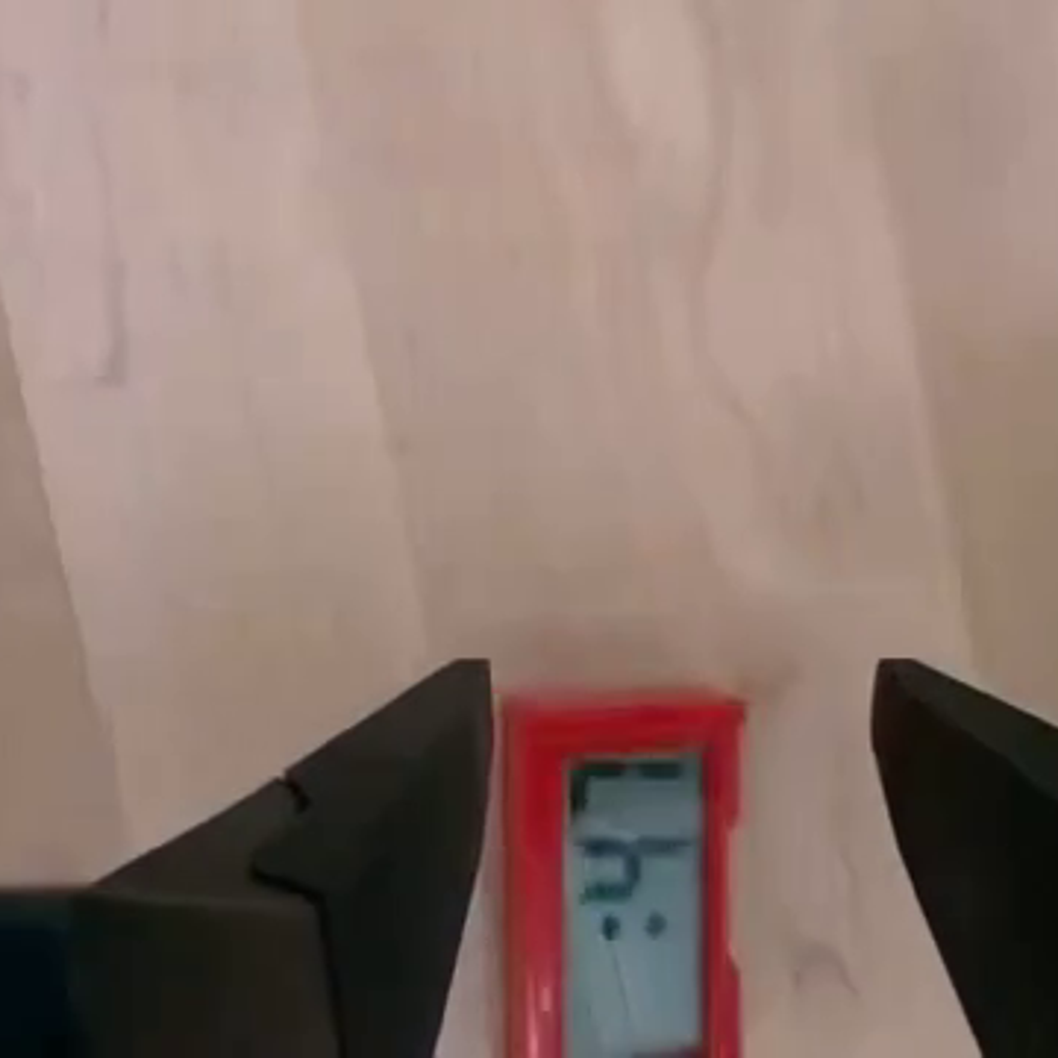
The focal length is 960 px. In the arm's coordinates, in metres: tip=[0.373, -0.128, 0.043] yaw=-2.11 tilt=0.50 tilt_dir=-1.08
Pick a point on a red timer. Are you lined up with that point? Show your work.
Red timer: pixel (621, 759)
Going straight down, the gripper lands at: (582, 667)
Gap right in the image ≈ 0.003 m
Gap up in the image ≈ -0.013 m
Image right, in the arm's axes = (cos(yaw), sin(yaw)) = (cos(-2.11), sin(-2.11)) = (-0.513, -0.858)
Image up, in the arm's axes = (-sin(yaw), cos(yaw)) = (0.858, -0.513)
Move = gap right × image right + gap up × image up = 0.003 × (-0.513, -0.858) + (-0.013) × (0.858, -0.513) = (-0.013, 0.004) m
Goal = tip + move = (0.373, -0.128) + (-0.013, 0.004) = (0.360, -0.124) m
Length of the move = √((-0.013)² + 0.004²) = 0.014 m
Lined up (within 0.02 m)? 0.014 < 0.02, so yes
